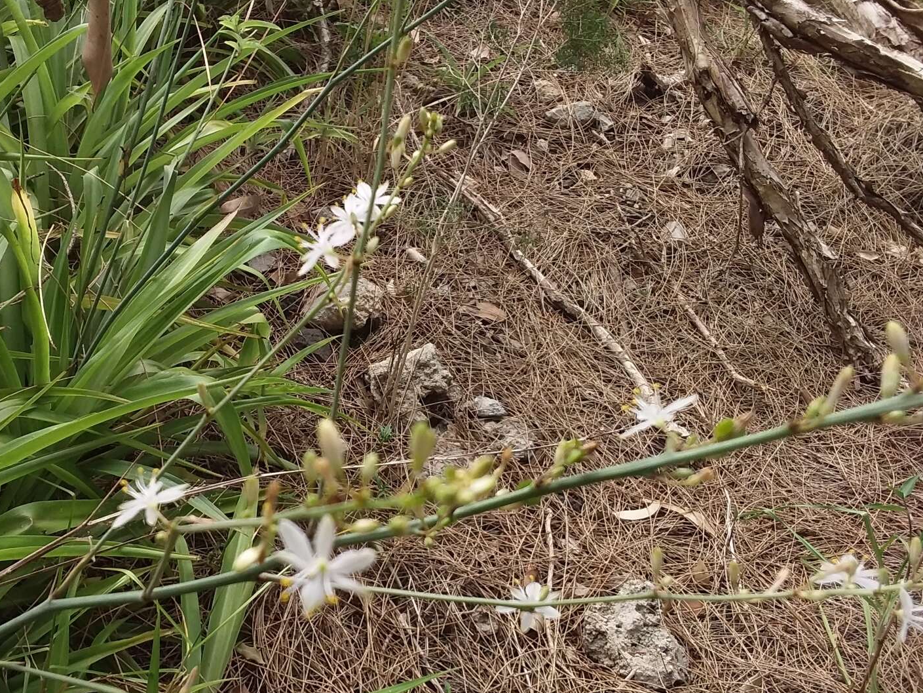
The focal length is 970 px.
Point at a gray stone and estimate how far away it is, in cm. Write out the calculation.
Position in the image: (633, 640)
Endpoints: (587, 605), (685, 680)
Apparent size = √((685 - 587)² + (680 - 605)²) = 123 px
True size ≈ 10.2 cm
Distance = focal length · true size / apparent size = 970 · 10.2 / 123 = 80.4 cm
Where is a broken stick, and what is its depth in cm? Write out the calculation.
Position in the image: (554, 288)
Endpoints: (460, 178), (650, 396)
Apparent size = √((650 - 460)² + (396 - 178)²) = 289 px
True size ≈ 32.1 cm
Distance = focal length · true size / apparent size = 970 · 32.1 / 289 = 107.7 cm
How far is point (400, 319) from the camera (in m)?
1.012
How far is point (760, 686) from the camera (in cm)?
81.7
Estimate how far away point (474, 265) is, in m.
1.085
